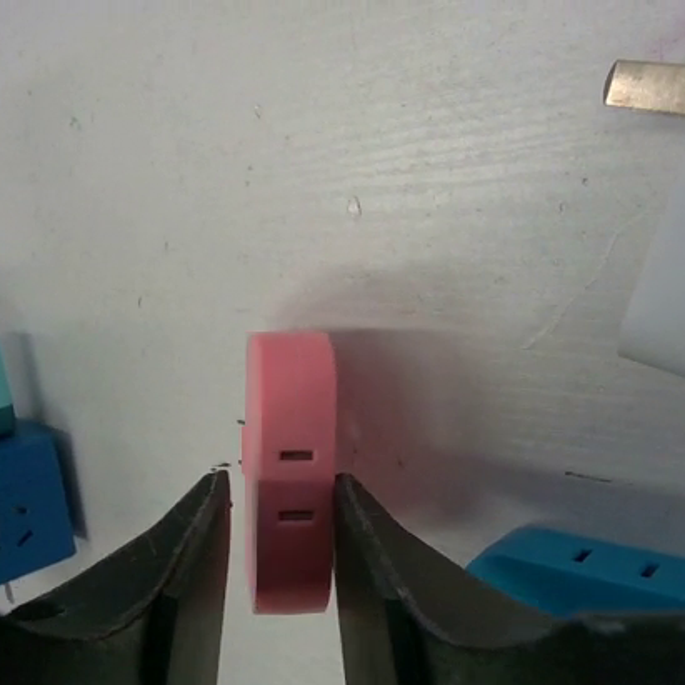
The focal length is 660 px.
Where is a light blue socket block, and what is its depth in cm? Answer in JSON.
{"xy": [622, 575], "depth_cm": 12.6}
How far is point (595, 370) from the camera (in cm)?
13.2
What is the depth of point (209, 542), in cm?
11.2
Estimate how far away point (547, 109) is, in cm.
12.6
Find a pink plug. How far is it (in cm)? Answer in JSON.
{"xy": [289, 475], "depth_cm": 14.0}
